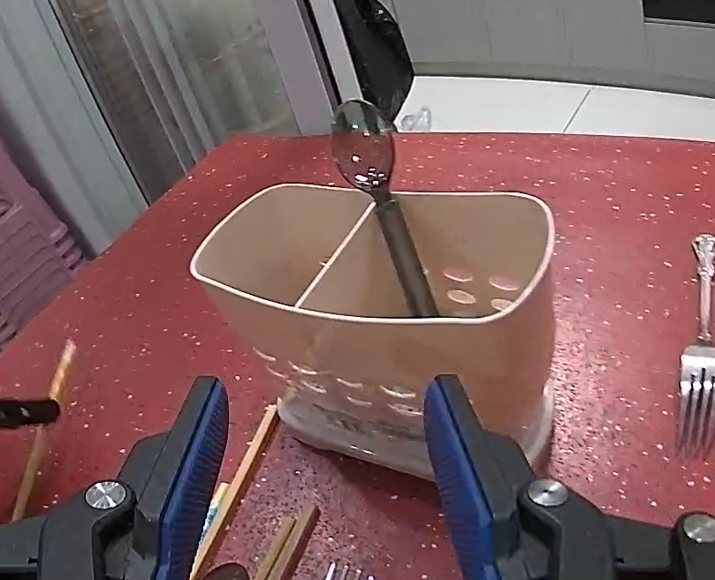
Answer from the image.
Q: Is the spot at pixel column 13, row 127 nearer the camera than the spot at pixel column 551, row 143, or is it the reverse? Use a full sentence.
A: Of the spot at pixel column 13, row 127 and the spot at pixel column 551, row 143, nearest the camera position is the spot at pixel column 551, row 143.
Q: When you look at this picture and think about how far things are from the camera, which would you say is nearer, the spot at pixel column 572, row 206 or the spot at pixel column 149, row 552? Use a full sentence.
A: Between the spot at pixel column 572, row 206 and the spot at pixel column 149, row 552, the one more in the foreground is the spot at pixel column 149, row 552.
Q: How far is the spot at pixel column 702, row 65 from where the picture was taken in cm? Use a full sentence.
A: Looking through the camera, the spot at pixel column 702, row 65 is about 144.7 centimetres away.
Q: i need the depth for the spot at pixel column 482, row 71
Report lengths in cm. Use a full sentence.
A: The distance between the camera and the spot at pixel column 482, row 71 comes out to 205.2 centimetres.
Q: What depth would a depth sensor at the camera report for the spot at pixel column 517, row 562 in cm? Use a full sentence.
A: From the viewpoint of this photo, the spot at pixel column 517, row 562 is 7.2 centimetres away.
